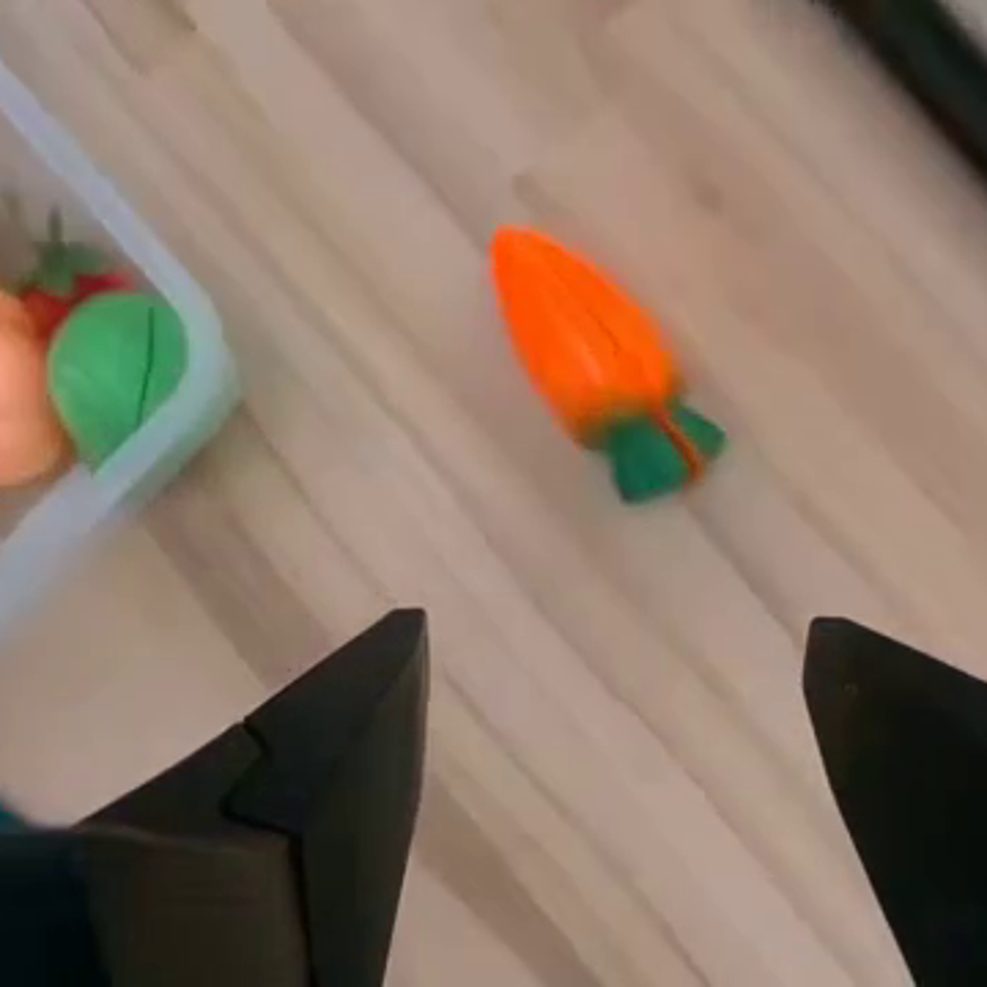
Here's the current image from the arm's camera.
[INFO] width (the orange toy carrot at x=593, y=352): 3.7 cm.
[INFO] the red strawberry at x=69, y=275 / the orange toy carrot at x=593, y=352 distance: 16.2 cm.
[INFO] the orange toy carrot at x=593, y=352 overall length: 9.1 cm.
